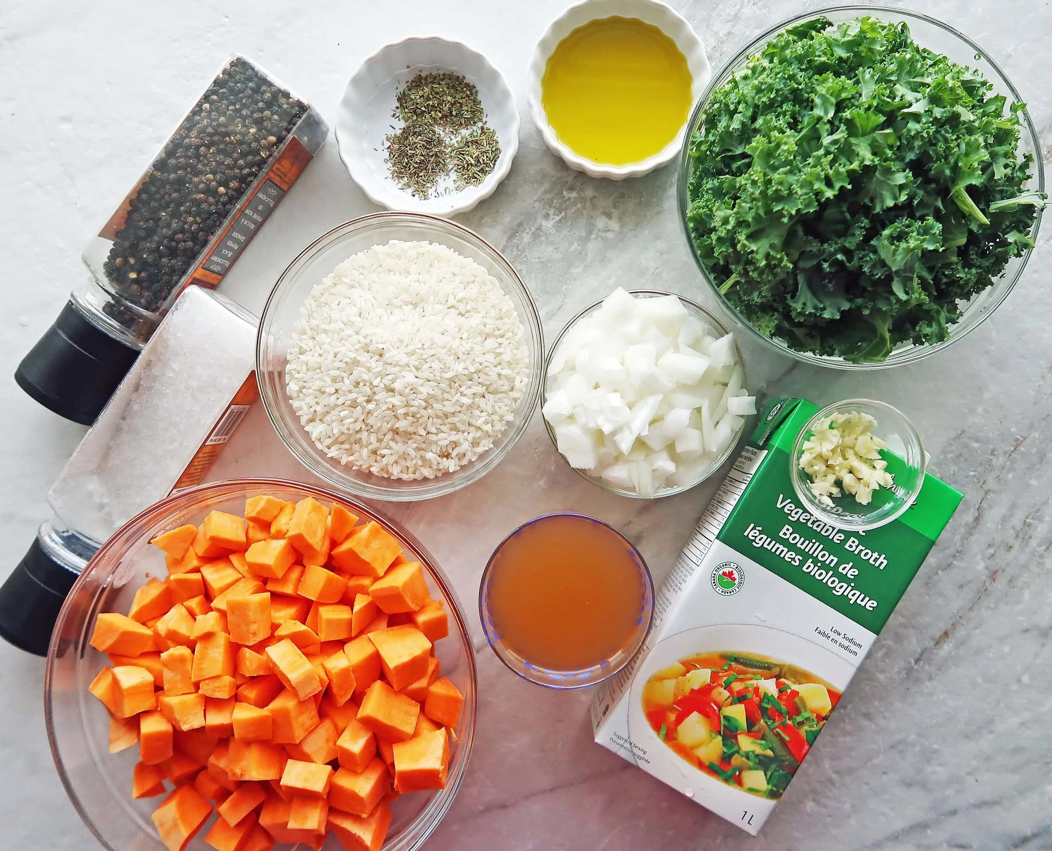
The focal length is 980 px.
Edge to edge, how wide is the black pepper grinder?
[A] 12.0 centimeters
[B] 22.7 centimeters
[C] 42.7 centimeters
[D] 6.4 centimeters
[D] 6.4 centimeters
I need the width of the glass bowl of white rice at 399,357.
[A] 31.2 centimeters
[B] 149.0 centimeters
[C] 68.2 centimeters
[D] 14.3 centimeters
[D] 14.3 centimeters
Give your best guess for how wide the glass bowl of broth at 565,601 is.
[A] 8.7 centimeters
[B] 6.0 centimeters
[A] 8.7 centimeters
How wide must the gripper open to fit around the vegetable broth carton?
[A] 9.8 centimeters
[B] 4.6 centimeters
[C] 2.2 centimeters
[A] 9.8 centimeters
What's the biggest dimension of the black pepper grinder?
[A] 20.3 centimeters
[B] 6.1 centimeters
[C] 11.1 centimeters
[D] 37.1 centimeters
[A] 20.3 centimeters
